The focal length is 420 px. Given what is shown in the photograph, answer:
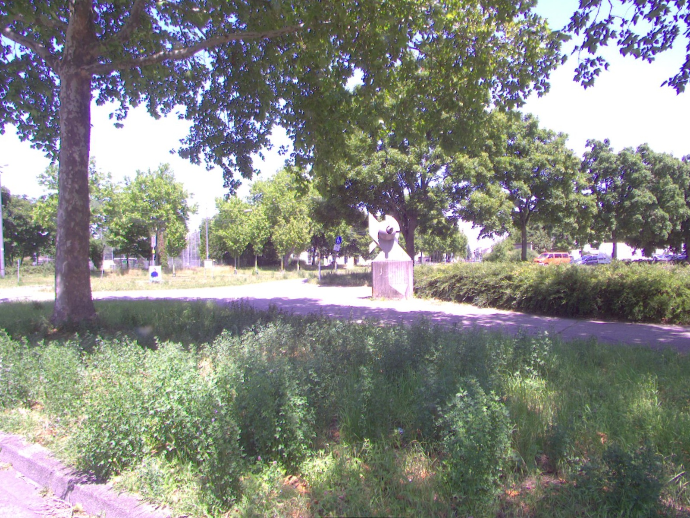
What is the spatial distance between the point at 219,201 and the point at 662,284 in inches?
2349

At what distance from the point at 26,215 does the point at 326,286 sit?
48.0m

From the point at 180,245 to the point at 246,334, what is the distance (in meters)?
41.9

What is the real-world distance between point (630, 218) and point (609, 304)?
2357 cm

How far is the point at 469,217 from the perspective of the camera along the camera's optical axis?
2321 cm

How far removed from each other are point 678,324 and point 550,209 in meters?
18.2

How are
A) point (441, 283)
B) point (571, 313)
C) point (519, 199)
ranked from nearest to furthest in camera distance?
point (571, 313)
point (441, 283)
point (519, 199)

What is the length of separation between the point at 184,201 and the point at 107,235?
1371cm

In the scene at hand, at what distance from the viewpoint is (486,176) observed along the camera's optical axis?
22.0 meters

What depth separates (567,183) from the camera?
28.1 metres

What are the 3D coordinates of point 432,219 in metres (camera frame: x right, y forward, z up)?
(5.41, 26.04, 2.36)

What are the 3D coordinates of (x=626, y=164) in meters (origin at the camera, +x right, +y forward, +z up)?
(19.68, 29.13, 6.34)

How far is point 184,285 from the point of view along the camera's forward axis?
25501 mm

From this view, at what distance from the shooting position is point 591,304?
9.89m

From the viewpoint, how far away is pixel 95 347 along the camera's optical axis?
6.37 meters

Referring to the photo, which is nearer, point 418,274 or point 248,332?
point 248,332

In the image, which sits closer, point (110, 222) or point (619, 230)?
point (619, 230)

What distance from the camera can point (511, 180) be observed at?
31069mm

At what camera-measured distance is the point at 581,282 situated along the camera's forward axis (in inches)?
400

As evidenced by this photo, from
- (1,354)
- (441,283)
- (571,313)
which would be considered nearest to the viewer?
(1,354)

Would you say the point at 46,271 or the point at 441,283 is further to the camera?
the point at 46,271

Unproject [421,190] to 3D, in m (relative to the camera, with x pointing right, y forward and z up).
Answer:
(4.61, 25.43, 3.94)

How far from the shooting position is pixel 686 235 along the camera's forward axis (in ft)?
111
